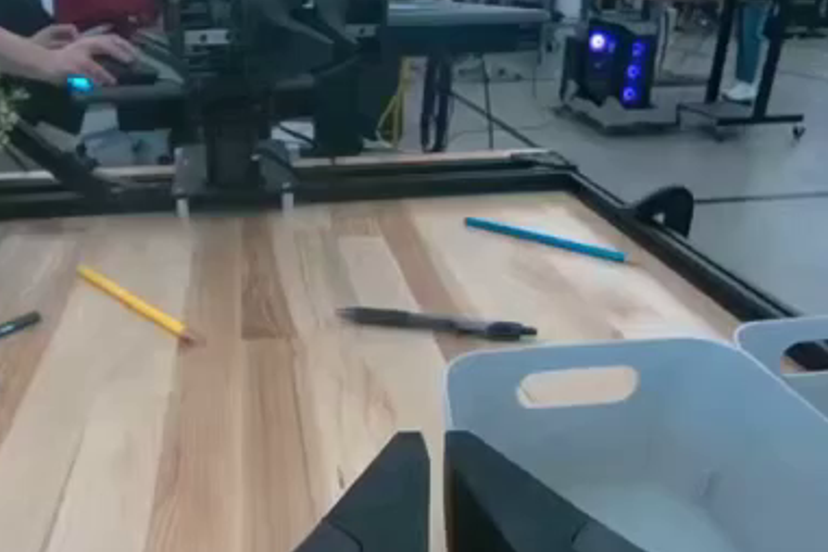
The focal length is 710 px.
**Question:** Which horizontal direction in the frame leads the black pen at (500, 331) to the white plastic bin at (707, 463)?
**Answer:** Right

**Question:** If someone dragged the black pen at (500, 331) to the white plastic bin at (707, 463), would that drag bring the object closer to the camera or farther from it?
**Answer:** Closer

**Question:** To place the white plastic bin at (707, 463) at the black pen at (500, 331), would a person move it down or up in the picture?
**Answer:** Up

